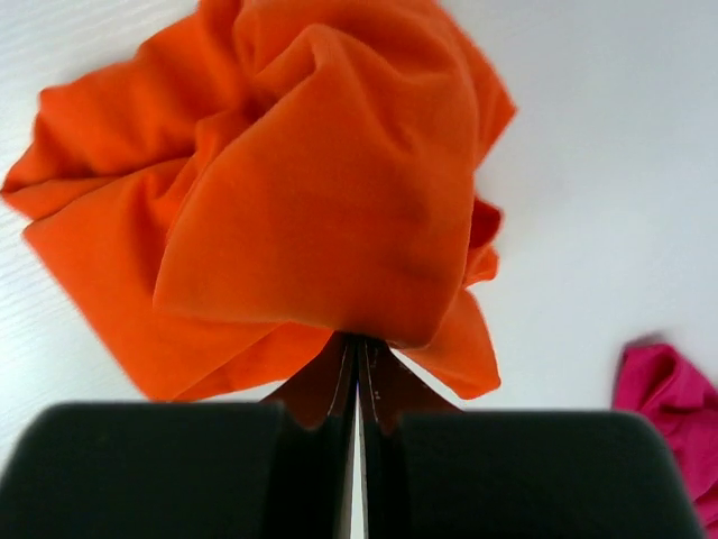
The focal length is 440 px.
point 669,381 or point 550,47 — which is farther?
point 669,381

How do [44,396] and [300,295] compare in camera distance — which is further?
[44,396]

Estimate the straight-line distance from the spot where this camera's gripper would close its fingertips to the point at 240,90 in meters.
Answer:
0.099

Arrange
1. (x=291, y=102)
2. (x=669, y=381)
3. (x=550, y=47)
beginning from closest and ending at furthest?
(x=291, y=102) → (x=550, y=47) → (x=669, y=381)

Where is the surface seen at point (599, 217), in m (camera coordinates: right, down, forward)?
(0.143, -0.035, 0.259)

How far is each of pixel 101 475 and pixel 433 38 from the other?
146 mm

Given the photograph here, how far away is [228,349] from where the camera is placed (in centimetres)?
19.1

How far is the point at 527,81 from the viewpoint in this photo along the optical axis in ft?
0.716

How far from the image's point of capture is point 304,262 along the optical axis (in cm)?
11.6

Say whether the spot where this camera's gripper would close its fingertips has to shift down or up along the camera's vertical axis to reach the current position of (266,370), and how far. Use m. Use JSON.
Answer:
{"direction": "down", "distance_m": 0.028}

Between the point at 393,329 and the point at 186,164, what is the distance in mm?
102

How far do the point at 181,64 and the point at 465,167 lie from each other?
0.114 m

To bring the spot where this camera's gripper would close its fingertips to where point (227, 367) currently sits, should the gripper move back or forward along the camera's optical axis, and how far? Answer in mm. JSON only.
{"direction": "forward", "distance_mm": 58}

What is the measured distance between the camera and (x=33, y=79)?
17.6cm

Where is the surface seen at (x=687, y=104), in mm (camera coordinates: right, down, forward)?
(183, -95, 242)

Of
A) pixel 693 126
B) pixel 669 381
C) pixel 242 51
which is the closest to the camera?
pixel 242 51

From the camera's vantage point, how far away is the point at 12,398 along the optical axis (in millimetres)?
227

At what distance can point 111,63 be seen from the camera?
0.179m

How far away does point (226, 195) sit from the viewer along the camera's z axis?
0.366ft

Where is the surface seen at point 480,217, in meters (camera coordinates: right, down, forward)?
(0.058, -0.028, 0.210)

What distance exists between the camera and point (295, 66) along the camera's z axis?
0.134 meters

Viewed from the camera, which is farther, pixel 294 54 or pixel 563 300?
pixel 563 300

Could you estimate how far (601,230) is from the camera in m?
0.264

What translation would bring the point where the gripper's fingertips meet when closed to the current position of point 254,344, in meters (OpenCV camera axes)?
(-0.048, 0.014, 0.053)

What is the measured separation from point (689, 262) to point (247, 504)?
34.5cm

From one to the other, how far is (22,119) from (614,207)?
0.993ft
